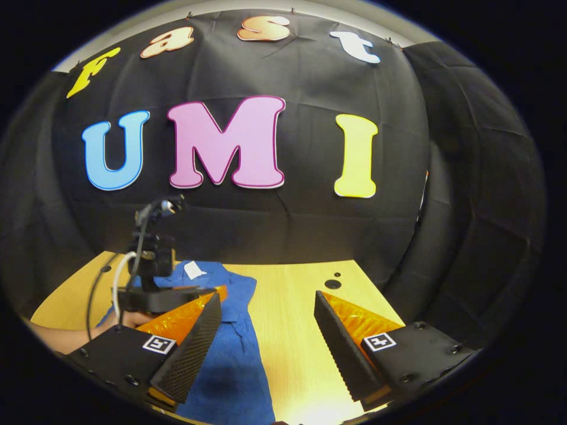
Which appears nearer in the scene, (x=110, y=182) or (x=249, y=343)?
(x=249, y=343)

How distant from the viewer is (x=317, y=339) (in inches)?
14.46

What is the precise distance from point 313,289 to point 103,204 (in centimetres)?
89.9

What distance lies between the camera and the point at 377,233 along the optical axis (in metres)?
0.70

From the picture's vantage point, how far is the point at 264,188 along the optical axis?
573 mm

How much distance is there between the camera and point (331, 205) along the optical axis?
0.63 meters

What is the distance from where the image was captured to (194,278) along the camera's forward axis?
561mm

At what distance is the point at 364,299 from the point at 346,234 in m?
0.28

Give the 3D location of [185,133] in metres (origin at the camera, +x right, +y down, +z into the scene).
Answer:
(-0.295, -0.285, 0.477)

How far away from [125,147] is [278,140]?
54.0 centimetres

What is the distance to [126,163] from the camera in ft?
1.53

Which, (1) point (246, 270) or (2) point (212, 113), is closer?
(2) point (212, 113)

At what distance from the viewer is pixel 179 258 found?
65.8 cm

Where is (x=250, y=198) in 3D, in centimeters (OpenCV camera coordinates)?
(-10.5, -5.0, 58.6)

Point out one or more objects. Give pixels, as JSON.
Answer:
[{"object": "garment", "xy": [234, 362]}]

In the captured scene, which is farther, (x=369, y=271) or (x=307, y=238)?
(x=369, y=271)

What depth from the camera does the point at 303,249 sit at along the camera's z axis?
0.70 m

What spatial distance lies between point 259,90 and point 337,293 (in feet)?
2.55
